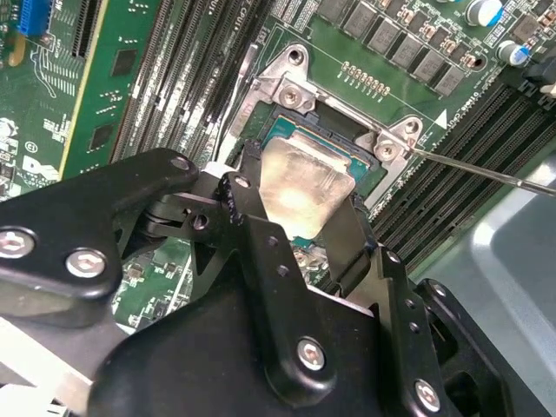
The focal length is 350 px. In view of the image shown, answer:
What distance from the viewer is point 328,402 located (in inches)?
2.45

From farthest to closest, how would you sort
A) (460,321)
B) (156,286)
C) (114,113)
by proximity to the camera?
1. (156,286)
2. (114,113)
3. (460,321)

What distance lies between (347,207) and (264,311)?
0.290 ft

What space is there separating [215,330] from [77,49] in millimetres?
110

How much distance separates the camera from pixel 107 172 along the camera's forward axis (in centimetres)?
8.5

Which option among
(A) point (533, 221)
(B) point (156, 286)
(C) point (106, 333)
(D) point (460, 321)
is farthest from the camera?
(B) point (156, 286)

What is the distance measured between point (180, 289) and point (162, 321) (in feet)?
0.466

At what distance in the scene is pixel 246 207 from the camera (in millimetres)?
100

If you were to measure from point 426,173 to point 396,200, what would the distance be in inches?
0.71

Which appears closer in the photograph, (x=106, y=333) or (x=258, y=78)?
(x=106, y=333)

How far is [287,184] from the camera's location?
14.5 cm

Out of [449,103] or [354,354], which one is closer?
[354,354]

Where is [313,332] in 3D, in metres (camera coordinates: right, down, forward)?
(0.007, 0.024, 0.067)

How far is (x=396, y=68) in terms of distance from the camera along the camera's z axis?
5.08 inches

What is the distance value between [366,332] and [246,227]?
40mm

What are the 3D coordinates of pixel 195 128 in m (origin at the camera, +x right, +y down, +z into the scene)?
(-0.033, -0.032, 0.142)

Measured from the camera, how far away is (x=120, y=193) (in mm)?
81

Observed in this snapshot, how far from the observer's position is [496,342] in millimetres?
140

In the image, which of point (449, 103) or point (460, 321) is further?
point (449, 103)

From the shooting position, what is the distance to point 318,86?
0.133 meters

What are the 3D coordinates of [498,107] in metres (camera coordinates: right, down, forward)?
(0.089, -0.040, 0.136)

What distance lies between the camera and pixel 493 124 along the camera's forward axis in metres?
0.141

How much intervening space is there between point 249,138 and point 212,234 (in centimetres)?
5.4
